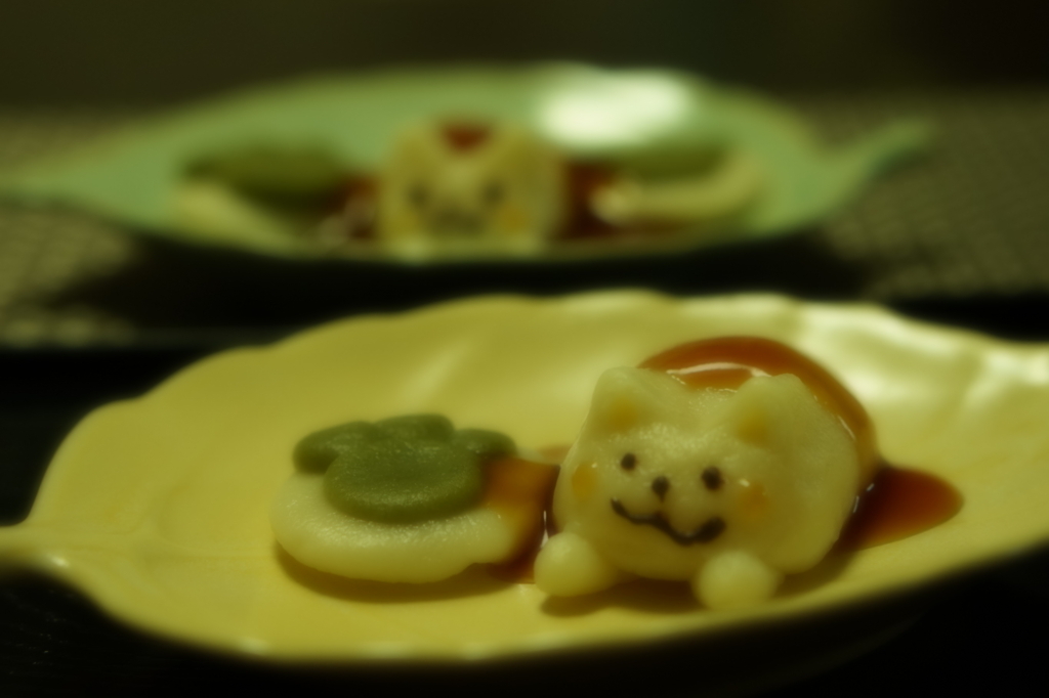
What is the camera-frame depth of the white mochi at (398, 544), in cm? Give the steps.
Edge pixels: (271, 513), (514, 555)
Physical size parallel to the image plane ≈ 5.0 cm
Size in pixels = √((514 - 271)² + (555 - 513)²) = 247 px
Focal length ≈ 2180 px
Depth = focal length · physical size / size in pixels = 2180 · 5.0 / 247 = 44.1 cm
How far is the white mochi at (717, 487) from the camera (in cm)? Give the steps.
Edge pixels: (555, 487), (861, 487)
Physical size parallel to the image plane ≈ 6.3 cm
Size in pixels = 861 - 555 = 306 px
Depth = focal length · physical size / size in pixels = 2180 · 6.3 / 306 = 44.9 cm
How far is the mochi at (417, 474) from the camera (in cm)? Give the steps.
Edge pixels: (298, 470), (515, 446)
Physical size parallel to the image plane ≈ 4.5 cm
Size in pixels = √((515 - 298)² + (470 - 446)²) = 218 px
Depth = focal length · physical size / size in pixels = 2180 · 4.5 / 218 = 45.0 cm
